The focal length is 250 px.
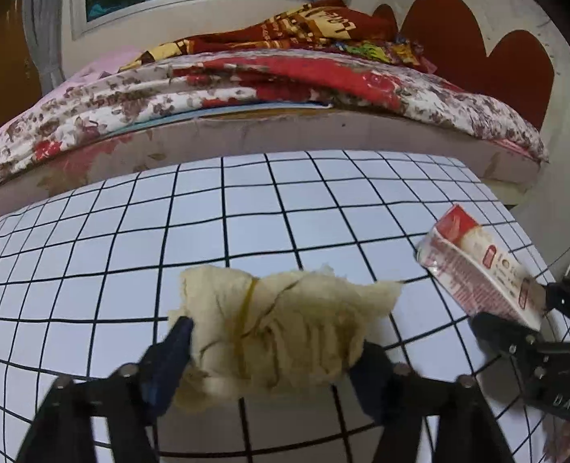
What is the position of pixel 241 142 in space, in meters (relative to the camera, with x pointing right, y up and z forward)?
(-0.053, 0.112, 0.293)

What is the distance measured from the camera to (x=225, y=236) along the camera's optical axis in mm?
170

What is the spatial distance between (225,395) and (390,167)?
10.41 inches

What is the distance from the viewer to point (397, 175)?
0.25 metres

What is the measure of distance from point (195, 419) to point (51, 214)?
0.857 ft

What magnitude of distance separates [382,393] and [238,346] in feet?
0.18

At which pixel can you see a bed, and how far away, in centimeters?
(271, 133), 29.5 centimeters

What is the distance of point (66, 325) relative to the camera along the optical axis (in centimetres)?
10.7

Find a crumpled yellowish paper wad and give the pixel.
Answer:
(287, 315)

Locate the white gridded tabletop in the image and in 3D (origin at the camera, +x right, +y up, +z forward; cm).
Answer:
(230,222), at (-4.0, 0.7, 18.0)

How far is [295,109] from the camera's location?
11.30 inches

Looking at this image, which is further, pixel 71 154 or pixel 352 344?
pixel 71 154

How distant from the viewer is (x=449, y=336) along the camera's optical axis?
12.0 centimetres

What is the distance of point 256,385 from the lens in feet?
0.28

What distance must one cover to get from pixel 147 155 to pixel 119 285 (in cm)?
20.0

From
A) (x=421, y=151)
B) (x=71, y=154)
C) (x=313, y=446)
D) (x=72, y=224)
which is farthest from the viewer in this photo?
(x=421, y=151)

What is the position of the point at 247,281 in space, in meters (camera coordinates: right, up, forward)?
(-0.016, -0.022, 0.105)

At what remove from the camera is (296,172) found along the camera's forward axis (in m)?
0.23

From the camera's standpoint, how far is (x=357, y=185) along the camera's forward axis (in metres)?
0.22

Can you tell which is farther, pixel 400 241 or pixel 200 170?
pixel 200 170

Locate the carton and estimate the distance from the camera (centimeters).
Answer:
(473, 271), 12.0 centimeters
